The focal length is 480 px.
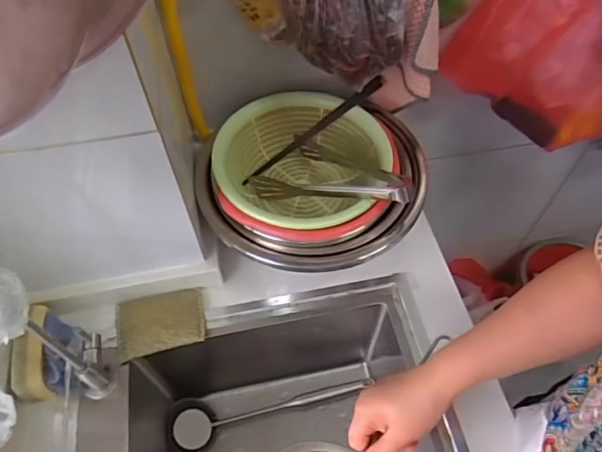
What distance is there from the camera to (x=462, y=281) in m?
1.37

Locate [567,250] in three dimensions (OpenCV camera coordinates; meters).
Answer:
(0.759, 0.069, 1.352)

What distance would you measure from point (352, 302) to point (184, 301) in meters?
0.23

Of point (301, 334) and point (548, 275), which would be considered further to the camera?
point (301, 334)

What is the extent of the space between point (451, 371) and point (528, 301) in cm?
10.2

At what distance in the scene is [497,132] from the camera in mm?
937

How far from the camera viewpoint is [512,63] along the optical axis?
70.0cm

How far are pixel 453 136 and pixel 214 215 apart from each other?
0.55 meters

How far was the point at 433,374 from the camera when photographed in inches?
18.52

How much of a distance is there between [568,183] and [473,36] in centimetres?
66.9

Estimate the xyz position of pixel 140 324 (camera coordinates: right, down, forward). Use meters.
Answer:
(-0.212, 0.131, 0.627)

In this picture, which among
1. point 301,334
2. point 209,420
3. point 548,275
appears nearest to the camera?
point 548,275

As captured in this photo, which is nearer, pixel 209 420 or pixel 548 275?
pixel 548 275

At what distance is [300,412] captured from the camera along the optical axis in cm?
78.0

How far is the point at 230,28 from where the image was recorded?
674 mm

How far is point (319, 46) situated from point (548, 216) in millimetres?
988

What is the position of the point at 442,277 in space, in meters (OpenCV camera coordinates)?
(0.206, 0.075, 0.690)

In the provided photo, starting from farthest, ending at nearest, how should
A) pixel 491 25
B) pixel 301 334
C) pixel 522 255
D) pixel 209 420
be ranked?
pixel 522 255
pixel 301 334
pixel 209 420
pixel 491 25

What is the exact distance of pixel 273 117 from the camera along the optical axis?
722 millimetres

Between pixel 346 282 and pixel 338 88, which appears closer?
pixel 346 282

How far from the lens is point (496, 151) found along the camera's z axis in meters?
1.00

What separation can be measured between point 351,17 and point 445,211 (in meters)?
0.73

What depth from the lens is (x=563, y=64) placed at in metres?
0.69
